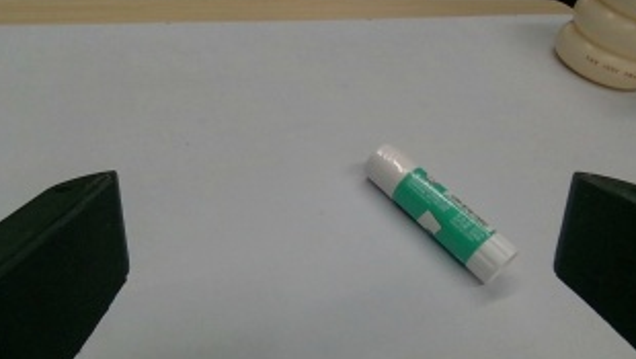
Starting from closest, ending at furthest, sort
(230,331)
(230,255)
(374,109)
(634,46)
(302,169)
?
(230,331), (230,255), (302,169), (374,109), (634,46)

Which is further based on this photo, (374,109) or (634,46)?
(634,46)

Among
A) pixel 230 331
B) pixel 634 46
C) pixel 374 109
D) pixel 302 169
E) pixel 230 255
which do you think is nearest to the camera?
pixel 230 331

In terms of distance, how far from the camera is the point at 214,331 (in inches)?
7.74

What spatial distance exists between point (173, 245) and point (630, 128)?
0.395 m

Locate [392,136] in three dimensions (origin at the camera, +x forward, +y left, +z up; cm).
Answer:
(32.0, -5.3, 3.1)

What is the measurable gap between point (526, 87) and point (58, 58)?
1.264 feet

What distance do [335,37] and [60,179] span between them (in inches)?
10.27

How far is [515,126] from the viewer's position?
359mm

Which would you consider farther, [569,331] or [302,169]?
[302,169]

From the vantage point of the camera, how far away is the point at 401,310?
8.72 inches

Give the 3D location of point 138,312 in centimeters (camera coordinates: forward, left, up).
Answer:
(19.6, 8.0, -5.9)

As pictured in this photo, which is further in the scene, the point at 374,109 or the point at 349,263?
the point at 374,109

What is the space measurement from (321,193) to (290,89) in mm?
104

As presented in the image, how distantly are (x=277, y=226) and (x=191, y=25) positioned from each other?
0.219m

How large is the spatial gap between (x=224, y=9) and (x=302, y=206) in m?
0.276

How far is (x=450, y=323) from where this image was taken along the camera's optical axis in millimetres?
222

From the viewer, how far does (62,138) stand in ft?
0.848

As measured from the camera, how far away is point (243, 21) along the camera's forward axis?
0.394m

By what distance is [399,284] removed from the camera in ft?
0.765

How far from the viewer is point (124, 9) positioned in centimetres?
40.2

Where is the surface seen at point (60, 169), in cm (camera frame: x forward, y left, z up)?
(24.4, 14.3, 0.6)

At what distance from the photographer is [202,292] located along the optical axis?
20.9cm
